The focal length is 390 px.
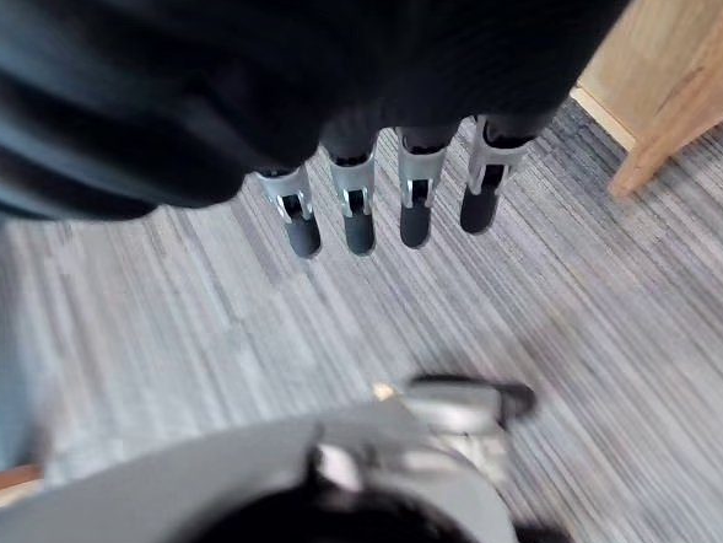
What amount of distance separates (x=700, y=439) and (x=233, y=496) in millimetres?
610

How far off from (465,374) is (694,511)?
316 mm

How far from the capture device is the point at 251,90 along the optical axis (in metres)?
0.068

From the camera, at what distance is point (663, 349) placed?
1.701 ft

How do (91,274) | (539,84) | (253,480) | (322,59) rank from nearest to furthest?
(322,59) < (539,84) < (253,480) < (91,274)

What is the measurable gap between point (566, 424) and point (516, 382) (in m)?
0.082

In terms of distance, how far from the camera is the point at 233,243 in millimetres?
808

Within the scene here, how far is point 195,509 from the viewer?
11.6 cm

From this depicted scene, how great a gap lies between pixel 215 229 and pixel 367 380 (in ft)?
1.519

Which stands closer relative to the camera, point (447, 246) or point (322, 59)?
point (322, 59)

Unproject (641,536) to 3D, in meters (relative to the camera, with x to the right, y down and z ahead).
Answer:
(0.366, 0.347, 0.507)

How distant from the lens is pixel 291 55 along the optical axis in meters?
0.066

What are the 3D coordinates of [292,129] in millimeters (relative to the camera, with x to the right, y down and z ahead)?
(-14, -28, 79)

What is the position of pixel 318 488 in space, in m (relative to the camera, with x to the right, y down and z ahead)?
(-0.016, 0.081, 0.141)

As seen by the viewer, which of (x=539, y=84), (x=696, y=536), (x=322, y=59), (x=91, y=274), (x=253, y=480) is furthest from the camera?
(x=91, y=274)

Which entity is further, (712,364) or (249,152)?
(712,364)

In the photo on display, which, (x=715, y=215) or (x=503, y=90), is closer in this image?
(x=503, y=90)

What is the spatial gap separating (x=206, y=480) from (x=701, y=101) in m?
0.432

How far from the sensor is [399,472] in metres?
0.151

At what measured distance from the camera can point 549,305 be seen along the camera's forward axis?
0.569m

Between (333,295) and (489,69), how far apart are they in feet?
2.051

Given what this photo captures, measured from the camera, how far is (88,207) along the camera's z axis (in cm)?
6.2

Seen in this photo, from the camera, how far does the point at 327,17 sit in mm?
63
